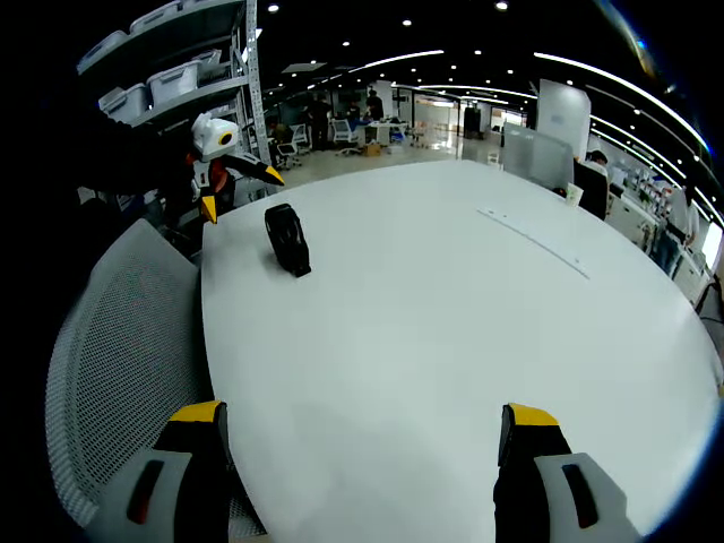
Prompt: What depth would a depth sensor at the camera report for pixel 347,134? Round it.
Response: about 386cm

Prompt: Pixel 476,453 and pixel 344,347: which one is nearer to the camera?
Response: pixel 476,453

Prompt: When you look at this photo, can you tell me which of the two, pixel 239,425 or pixel 322,221, is positioned farther away from the camera that took it?
Response: pixel 322,221

Prompt: Pixel 378,177 and pixel 166,361: which one is nearer to the camera?
Response: pixel 166,361

